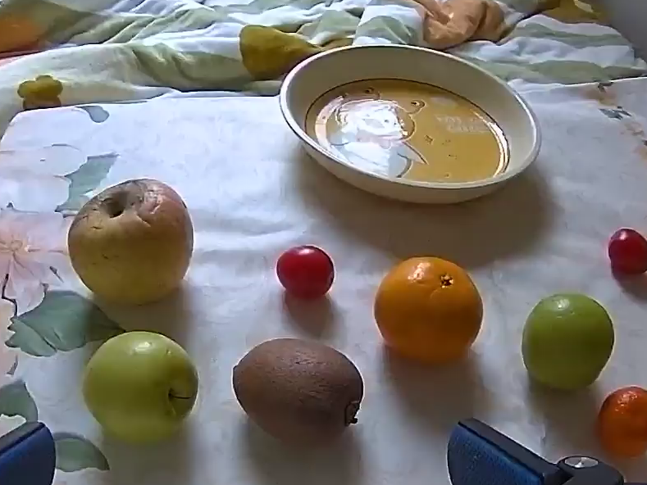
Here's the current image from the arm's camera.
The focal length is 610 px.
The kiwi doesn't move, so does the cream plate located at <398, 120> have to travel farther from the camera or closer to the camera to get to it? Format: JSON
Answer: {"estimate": "closer"}
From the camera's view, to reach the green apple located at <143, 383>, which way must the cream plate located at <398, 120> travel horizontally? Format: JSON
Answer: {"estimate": "left"}
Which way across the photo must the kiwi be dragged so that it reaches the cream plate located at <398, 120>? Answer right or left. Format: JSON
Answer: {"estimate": "right"}
